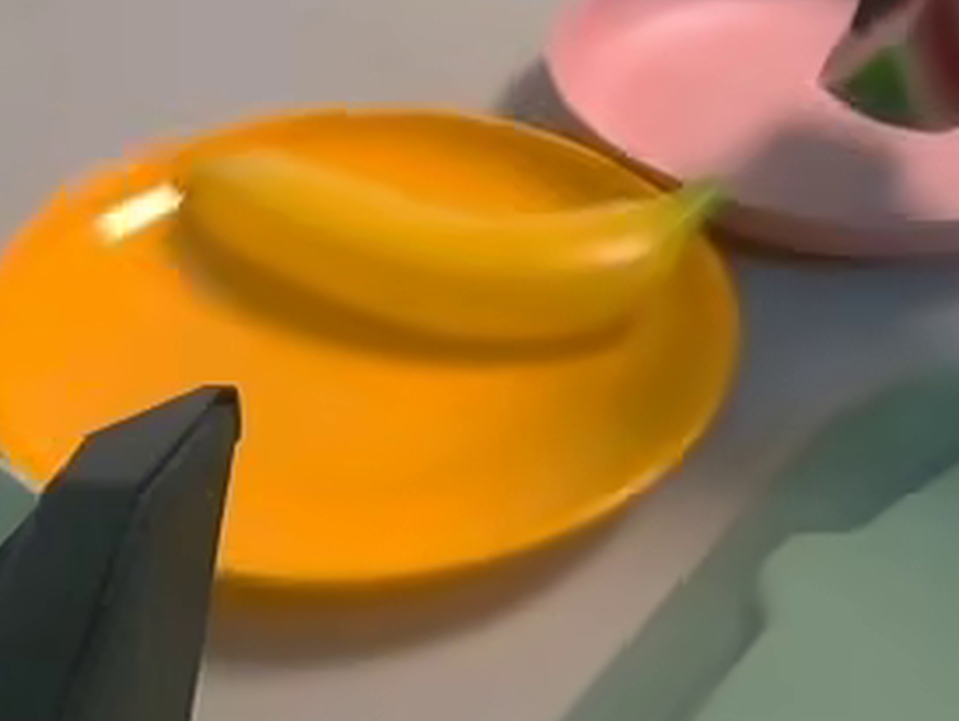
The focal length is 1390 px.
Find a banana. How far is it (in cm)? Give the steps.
Position in the image: (425, 267)
Opposite edges: (192, 231), (667, 271)
Size in the image = sqrt((667 - 192)^2 + (271 - 231)^2) = 477 px
Real size: about 13.9 cm
Depth = focal length * real size / size in the image = 1390 * 13.9 / 477 = 40.5 cm
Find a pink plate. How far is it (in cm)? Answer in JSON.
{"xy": [680, 64], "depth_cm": 49.6}
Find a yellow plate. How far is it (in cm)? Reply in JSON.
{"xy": [400, 460], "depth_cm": 34.5}
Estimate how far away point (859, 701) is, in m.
0.29
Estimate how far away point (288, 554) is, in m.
0.31
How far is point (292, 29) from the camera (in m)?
0.52
